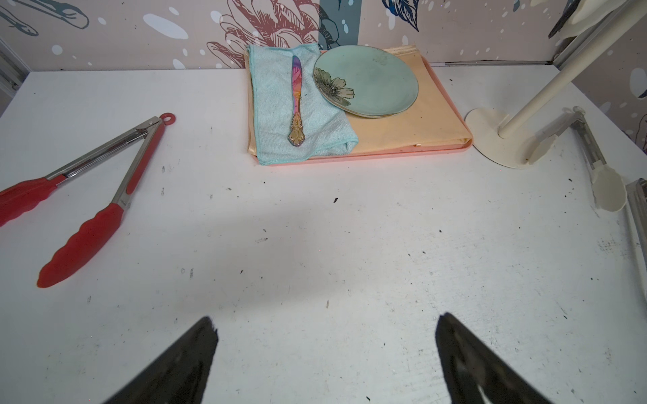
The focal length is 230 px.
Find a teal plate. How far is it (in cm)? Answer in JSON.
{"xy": [365, 80], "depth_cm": 44.4}
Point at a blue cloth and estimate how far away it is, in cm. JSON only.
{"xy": [331, 138], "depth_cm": 32.8}
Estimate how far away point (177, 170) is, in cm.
32.2
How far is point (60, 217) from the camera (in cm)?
27.4
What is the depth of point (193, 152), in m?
0.339
